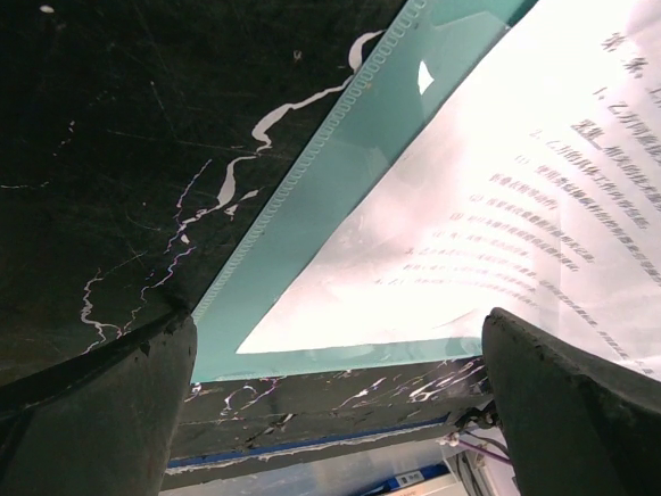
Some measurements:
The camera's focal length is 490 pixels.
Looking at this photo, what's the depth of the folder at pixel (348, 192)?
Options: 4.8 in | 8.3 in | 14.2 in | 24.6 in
4.8 in
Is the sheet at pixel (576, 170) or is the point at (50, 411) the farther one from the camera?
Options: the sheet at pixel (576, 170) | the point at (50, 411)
the sheet at pixel (576, 170)
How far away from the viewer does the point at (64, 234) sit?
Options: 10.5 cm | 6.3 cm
10.5 cm
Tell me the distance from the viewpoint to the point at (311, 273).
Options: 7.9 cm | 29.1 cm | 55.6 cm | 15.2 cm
15.2 cm
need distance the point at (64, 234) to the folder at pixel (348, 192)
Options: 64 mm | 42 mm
64 mm
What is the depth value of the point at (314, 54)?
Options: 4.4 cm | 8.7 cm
8.7 cm
